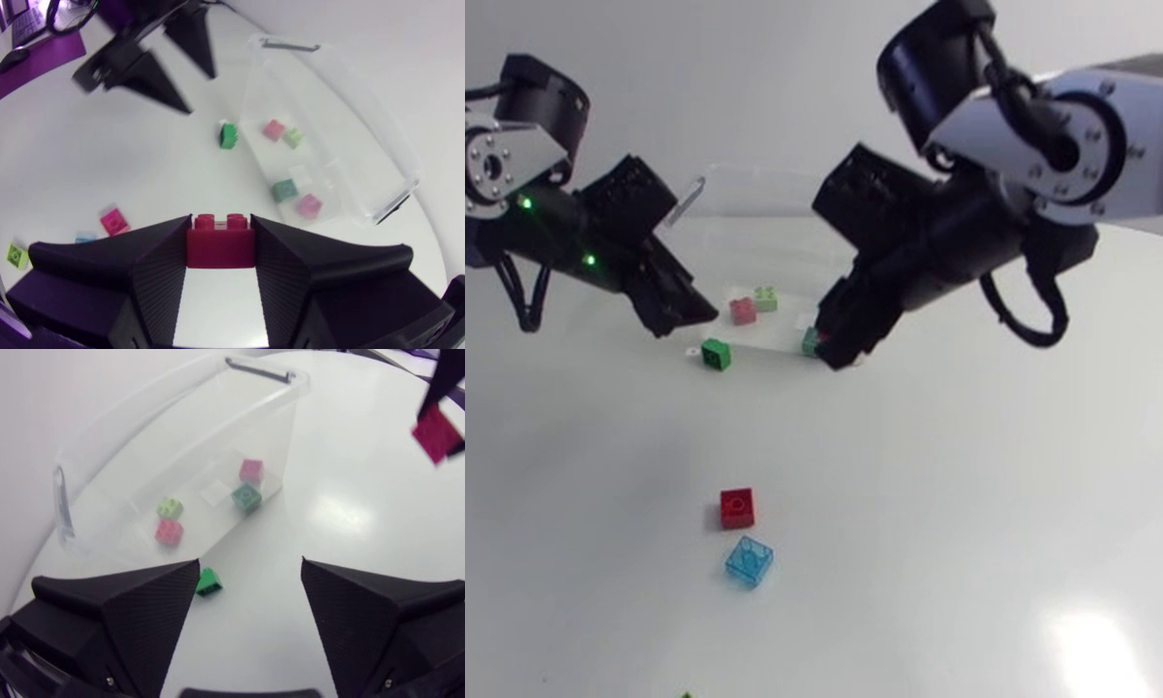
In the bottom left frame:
[request] How far into the scene is the point at x=101, y=437, counting from the camera?
[reply] 9.2 inches
[request] Farther one, the pink brick near x=251, y=469 or the point at x=75, y=523?
[reply] the pink brick near x=251, y=469
[request] Kindly provide the distance between the pink brick near x=251, y=469 and the point at x=314, y=409.
[reply] 12.2 inches
[request] I'd like the distance from the camera to the point at x=425, y=416.
[reply] 3.4 inches
